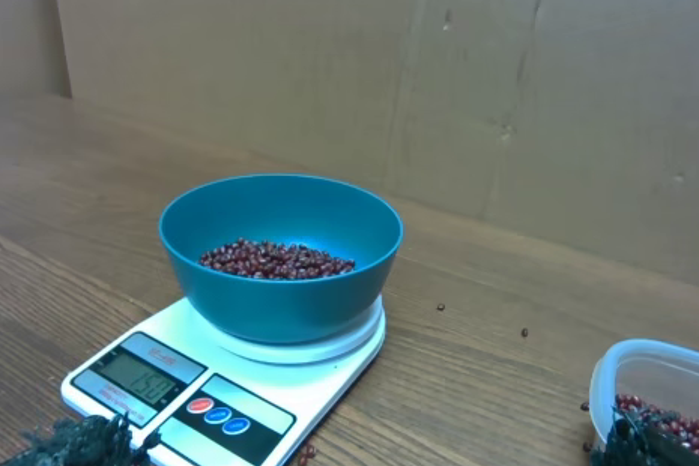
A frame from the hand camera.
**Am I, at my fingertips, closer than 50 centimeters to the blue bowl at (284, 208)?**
yes

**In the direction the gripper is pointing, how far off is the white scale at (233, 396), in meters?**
Looks like 0.172 meters.

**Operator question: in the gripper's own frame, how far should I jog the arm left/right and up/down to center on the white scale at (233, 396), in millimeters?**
Move 86 millimeters left and 132 millimeters down.

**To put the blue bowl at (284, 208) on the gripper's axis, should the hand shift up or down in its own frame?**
It's down.

